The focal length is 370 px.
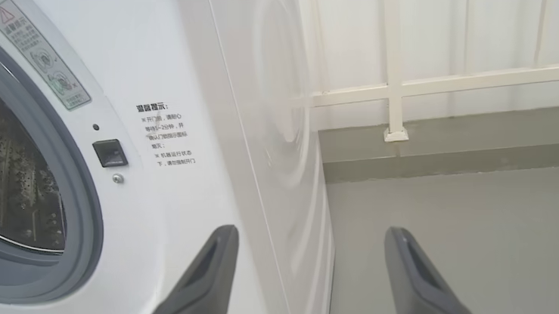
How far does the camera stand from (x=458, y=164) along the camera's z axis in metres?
1.049

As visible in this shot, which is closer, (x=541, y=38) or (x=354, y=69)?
(x=541, y=38)

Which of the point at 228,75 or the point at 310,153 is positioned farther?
the point at 310,153

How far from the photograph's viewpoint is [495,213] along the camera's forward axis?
2.812 ft

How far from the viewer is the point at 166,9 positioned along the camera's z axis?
0.231m

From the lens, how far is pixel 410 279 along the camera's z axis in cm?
8.1

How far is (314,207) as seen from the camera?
61.9 cm

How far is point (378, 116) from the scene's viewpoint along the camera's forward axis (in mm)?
1254

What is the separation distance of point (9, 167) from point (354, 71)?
925 mm

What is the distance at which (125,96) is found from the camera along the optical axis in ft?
0.850

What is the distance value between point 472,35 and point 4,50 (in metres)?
1.120

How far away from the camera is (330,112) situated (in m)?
1.286

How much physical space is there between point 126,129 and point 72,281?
217 millimetres

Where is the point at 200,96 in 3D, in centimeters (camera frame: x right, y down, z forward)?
(-5.1, -3.8, 25.2)

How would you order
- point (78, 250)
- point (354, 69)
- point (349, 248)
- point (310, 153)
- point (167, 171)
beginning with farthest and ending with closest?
point (354, 69), point (349, 248), point (310, 153), point (78, 250), point (167, 171)

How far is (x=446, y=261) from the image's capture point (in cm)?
74.6

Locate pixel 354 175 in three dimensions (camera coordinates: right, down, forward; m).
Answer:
(0.229, 0.057, 1.136)

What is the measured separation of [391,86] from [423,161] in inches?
9.83

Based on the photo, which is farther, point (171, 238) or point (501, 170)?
point (501, 170)

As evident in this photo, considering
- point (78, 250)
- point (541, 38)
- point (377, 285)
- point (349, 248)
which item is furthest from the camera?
point (541, 38)

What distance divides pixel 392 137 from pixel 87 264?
97.9 cm

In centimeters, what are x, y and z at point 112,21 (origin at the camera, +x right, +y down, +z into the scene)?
(-10.0, -8.1, 24.0)

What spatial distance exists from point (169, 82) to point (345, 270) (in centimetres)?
64.8
